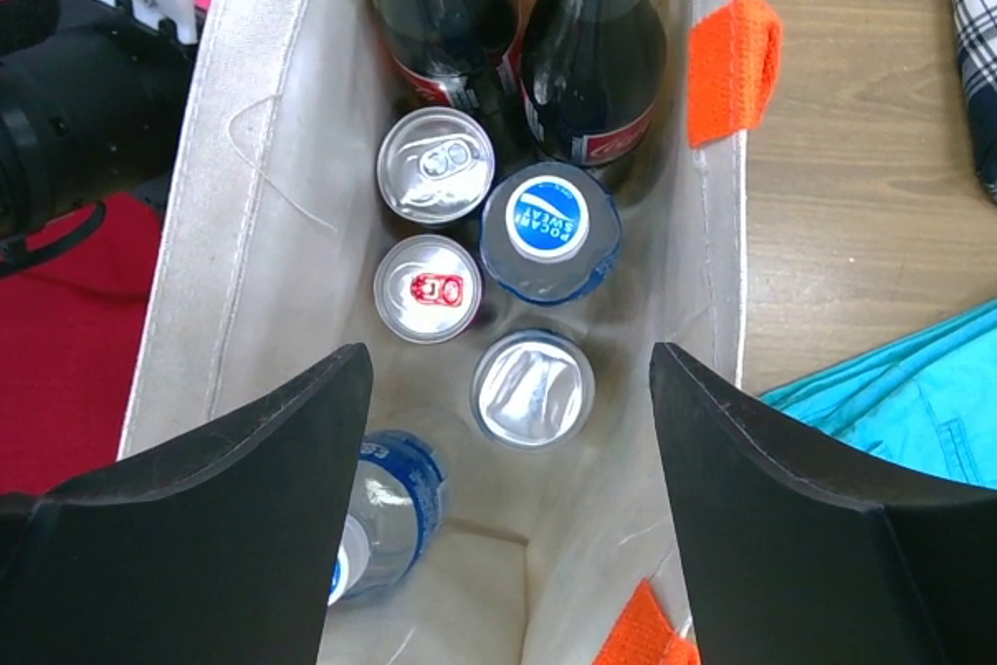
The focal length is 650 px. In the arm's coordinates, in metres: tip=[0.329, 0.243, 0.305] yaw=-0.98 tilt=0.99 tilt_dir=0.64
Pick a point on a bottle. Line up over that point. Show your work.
Bottle: pixel (592, 48)
Where the gripper would land: (543, 354)
Error right in the image ≈ 0.024 m
Error up in the image ≈ 0.103 m
Image right, in the arm's axes = (cos(yaw), sin(yaw)) = (cos(-0.98), sin(-0.98)) = (0.557, -0.830)
Image up, in the arm's axes = (-sin(yaw), cos(yaw)) = (0.830, 0.557)
Move = error right × image right + error up × image up = 0.024 × (0.557, -0.830) + 0.103 × (0.830, 0.557) = (0.099, 0.037) m
Goal = tip + move = (0.329, 0.243) + (0.099, 0.037) = (0.428, 0.280) m
Distance to move = √(0.099² + 0.037²) = 0.106 m
Already lined up (within 0.02 m)? 0.106 ≥ 0.02, so no
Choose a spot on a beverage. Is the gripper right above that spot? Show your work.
Beverage: pixel (549, 220)
Where the gripper would land: (543, 354)
Error right in the image ≈ 0.007 m
Error up in the image ≈ 0.047 m
Image right, in the arm's axes = (cos(yaw), sin(yaw)) = (cos(-0.98), sin(-0.98)) = (0.557, -0.830)
Image up, in the arm's axes = (-sin(yaw), cos(yaw)) = (0.830, 0.557)
Move = error right × image right + error up × image up = 0.007 × (0.557, -0.830) + 0.047 × (0.830, 0.557) = (0.043, 0.020) m
Goal = tip + move = (0.329, 0.243) + (0.043, 0.020) = (0.372, 0.263) m
Distance to move = √(0.043² + 0.020²) = 0.047 m
Lined up (within 0.02 m)? 0.047 ≥ 0.02, so no
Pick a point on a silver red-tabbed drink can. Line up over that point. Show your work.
Silver red-tabbed drink can: pixel (427, 280)
Where the gripper would land: (543, 354)
Error right in the image ≈ -0.055 m
Error up in the image ≈ 0.035 m
Image right, in the arm's axes = (cos(yaw), sin(yaw)) = (cos(-0.98), sin(-0.98)) = (0.557, -0.830)
Image up, in the arm's axes = (-sin(yaw), cos(yaw)) = (0.830, 0.557)
Move = error right × image right + error up × image up = -0.055 × (0.557, -0.830) + 0.035 × (0.830, 0.557) = (-0.002, 0.065) m
Goal = tip + move = (0.329, 0.243) + (-0.002, 0.065) = (0.327, 0.308) m
Distance to move = √((-0.002)² + 0.065²) = 0.065 m
Already lined up (within 0.02 m)? 0.065 ≥ 0.02, so no
